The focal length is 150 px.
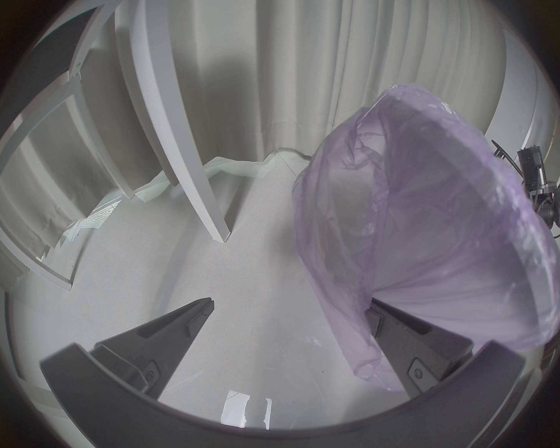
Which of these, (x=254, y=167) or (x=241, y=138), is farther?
(x=254, y=167)

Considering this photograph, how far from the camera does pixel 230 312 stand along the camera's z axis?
0.207 metres

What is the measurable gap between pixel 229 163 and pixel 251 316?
419 millimetres

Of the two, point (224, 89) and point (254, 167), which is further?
point (254, 167)

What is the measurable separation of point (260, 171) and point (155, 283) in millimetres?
363

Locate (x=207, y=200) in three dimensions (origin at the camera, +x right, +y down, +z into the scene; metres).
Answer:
(-0.100, -0.033, 0.197)

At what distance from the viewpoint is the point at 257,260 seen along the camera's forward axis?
0.855 ft

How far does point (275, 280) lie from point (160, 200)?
1.206ft

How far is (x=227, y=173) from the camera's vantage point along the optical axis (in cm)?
40.8

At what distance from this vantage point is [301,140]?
391mm

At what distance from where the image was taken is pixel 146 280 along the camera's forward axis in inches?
8.69

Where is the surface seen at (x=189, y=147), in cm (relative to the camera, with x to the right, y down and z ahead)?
(-9.6, -8.2, 13.7)

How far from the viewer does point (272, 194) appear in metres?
0.358

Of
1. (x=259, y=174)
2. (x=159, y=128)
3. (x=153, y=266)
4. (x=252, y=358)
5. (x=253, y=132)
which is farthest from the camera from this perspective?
(x=259, y=174)

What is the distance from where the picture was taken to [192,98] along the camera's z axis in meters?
0.249

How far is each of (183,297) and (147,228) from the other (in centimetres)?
20.4

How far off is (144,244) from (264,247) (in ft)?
0.891

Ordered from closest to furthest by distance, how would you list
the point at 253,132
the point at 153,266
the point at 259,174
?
the point at 153,266 < the point at 253,132 < the point at 259,174

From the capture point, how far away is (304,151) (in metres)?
0.408

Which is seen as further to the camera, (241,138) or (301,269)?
(241,138)

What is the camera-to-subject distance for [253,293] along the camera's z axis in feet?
0.744

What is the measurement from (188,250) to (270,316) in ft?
0.633

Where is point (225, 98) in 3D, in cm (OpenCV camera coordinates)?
(-12.1, -27.8, 26.7)
